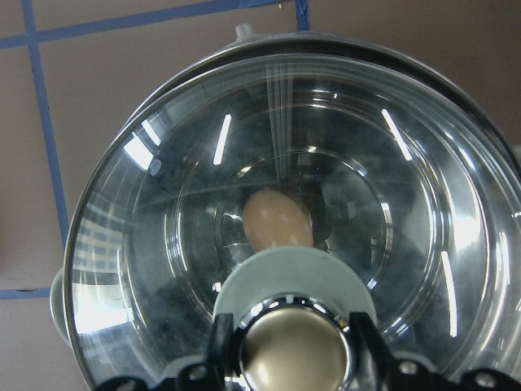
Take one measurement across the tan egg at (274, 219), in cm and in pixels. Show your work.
Physical size: about 4.9 cm
Edges: (242, 222), (307, 216)
Size in pixels = sqrt((307 - 242)^2 + (222 - 216)^2) = 65 px
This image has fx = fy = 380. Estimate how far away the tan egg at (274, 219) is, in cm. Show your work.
Distance = focal length * physical size / size in pixels = 380 * 4.9 / 65 = 28.6 cm
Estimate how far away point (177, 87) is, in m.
0.190
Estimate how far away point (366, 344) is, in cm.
12.9
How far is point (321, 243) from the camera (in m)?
0.285
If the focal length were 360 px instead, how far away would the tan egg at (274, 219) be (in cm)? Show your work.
Distance = focal length * physical size / size in pixels = 360 * 4.9 / 65 = 27.1 cm
